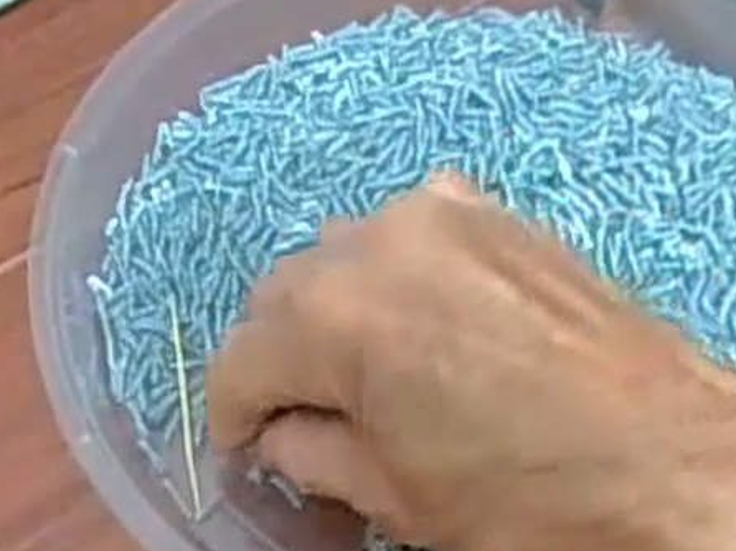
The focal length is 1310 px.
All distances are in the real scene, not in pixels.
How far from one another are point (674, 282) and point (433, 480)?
12.8 centimetres

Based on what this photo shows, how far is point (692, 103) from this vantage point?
0.40 m

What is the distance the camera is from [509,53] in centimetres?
40.5

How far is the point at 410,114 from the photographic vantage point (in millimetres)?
390

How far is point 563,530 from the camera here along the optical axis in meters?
0.25

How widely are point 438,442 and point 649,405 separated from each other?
0.04 m

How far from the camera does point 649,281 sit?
0.36 meters

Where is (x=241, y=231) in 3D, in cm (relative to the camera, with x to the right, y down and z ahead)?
(-3.6, -1.3, 37.6)

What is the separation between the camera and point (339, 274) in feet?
0.88

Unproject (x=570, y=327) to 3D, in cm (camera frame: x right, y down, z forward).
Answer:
(4.0, 1.0, 26.5)

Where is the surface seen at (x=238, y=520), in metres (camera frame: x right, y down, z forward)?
(-0.034, 0.064, 0.341)

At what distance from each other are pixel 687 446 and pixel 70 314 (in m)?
0.18

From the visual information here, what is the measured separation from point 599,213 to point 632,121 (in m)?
0.03

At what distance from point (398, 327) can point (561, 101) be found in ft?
0.49

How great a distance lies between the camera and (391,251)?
271 mm

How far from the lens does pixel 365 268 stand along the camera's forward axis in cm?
26.8

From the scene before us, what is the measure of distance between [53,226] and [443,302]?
0.14 meters

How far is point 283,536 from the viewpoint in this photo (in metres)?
0.34
